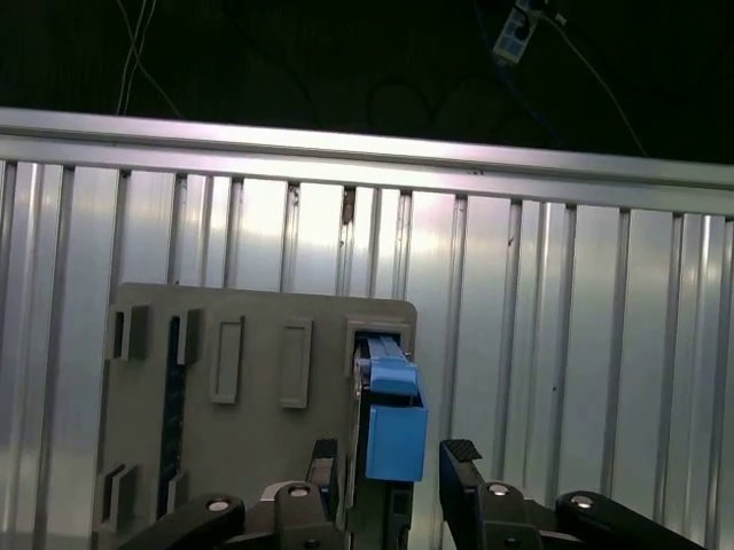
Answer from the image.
Q: So how far away from us is the glossy blue plastic carrier rail at (x=397, y=430) in this picture? (in centimeters)
A: About 16.2 centimetres.
Q: The glossy blue plastic carrier rail at (x=397, y=430) and the surface at (x=731, y=434): distance? (in centimeters)
A: About 31.0 centimetres.
Q: I wonder if the surface at (x=103, y=152) is further away from the camera than the surface at (x=655, y=80). Reply YES or NO.
A: NO.
Q: camera to the surface at (x=410, y=343) distance pls
(in centimeters)
A: About 31.6 centimetres.
Q: Tell me how far into the scene the surface at (x=590, y=426) sits, measured from the camera. (in centimeters)
A: About 32.5 centimetres.
Q: Checking: how far is the surface at (x=731, y=434) from my camera right now? (in centimeters)
A: About 32.8 centimetres.
Q: Where along the depth axis is the surface at (x=201, y=419), counting from the camera? (in centimeters)
A: About 30.9 centimetres.
Q: I want to know how far the surface at (x=273, y=448) is from the camera. (in centimeters)
A: About 30.9 centimetres.
